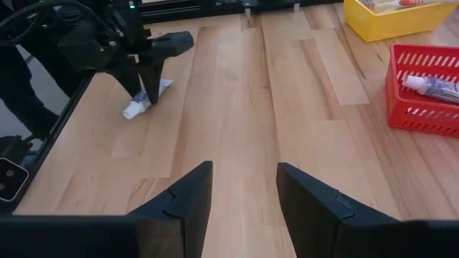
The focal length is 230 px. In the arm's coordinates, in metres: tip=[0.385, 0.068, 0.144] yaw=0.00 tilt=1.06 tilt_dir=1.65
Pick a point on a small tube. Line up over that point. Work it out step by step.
Small tube: pixel (432, 87)
Going straight down, the gripper lands at: (259, 249)
Error right in the picture ~ 0.245 m
Error up in the picture ~ 0.184 m
Picture right, in the arm's axes = (cos(yaw), sin(yaw)) = (cos(0.00), sin(0.00)) = (1.000, 0.000)
Picture up, in the arm's axes = (-sin(yaw), cos(yaw)) = (0.000, 1.000)
Move = error right * picture right + error up * picture up = 0.245 * (1.000, 0.000) + 0.184 * (0.000, 1.000) = (0.245, 0.184) m
New position = tip + move = (0.385, 0.068) + (0.245, 0.184) = (0.630, 0.252) m
Length of the move = sqrt(0.245**2 + 0.184**2) = 0.306 m
Already lined up (within 0.02 m)? 0.306 >= 0.02, so no
